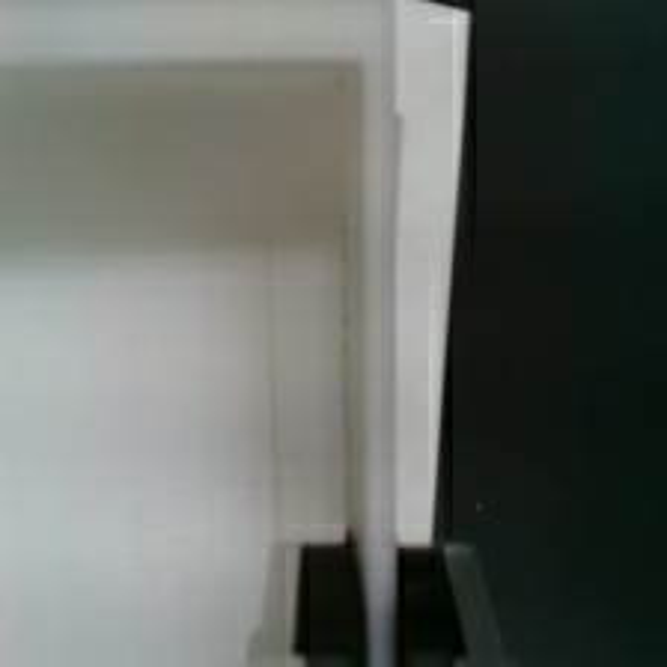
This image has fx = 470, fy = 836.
Operator: distance camera the surface at <582, 608>
[a] 12 cm [b] 21 cm
Robot: b
Operator: Which of the surface at <632, 617> and the surface at <424, 64> is at the front, depth-wise?
[a] the surface at <424, 64> [b] the surface at <632, 617>
Robot: a
Operator: Do you think the surface at <605, 558> or the surface at <409, 498> is closer to the camera?
[a] the surface at <409, 498> [b] the surface at <605, 558>
Robot: a
